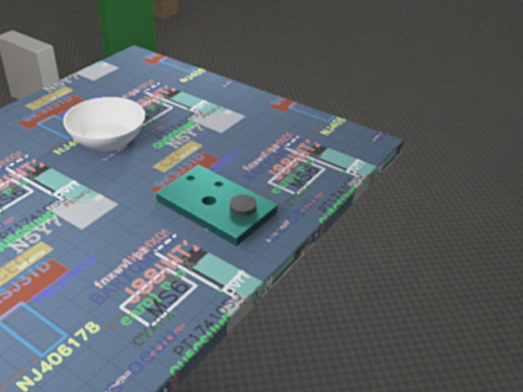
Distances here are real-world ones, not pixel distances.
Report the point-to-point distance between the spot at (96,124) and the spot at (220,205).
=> 336 millimeters
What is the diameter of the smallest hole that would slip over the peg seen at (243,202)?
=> 40 millimeters
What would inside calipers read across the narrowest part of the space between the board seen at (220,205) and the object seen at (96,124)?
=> 128 millimeters
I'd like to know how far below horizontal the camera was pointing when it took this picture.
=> 38°
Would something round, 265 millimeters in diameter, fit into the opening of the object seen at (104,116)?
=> nope
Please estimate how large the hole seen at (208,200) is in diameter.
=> 23 millimeters
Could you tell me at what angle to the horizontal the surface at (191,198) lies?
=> 0°
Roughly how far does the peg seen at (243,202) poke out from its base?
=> 10 millimeters
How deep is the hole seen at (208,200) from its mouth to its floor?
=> 13 millimeters
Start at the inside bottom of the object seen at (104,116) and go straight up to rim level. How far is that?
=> 40 millimeters
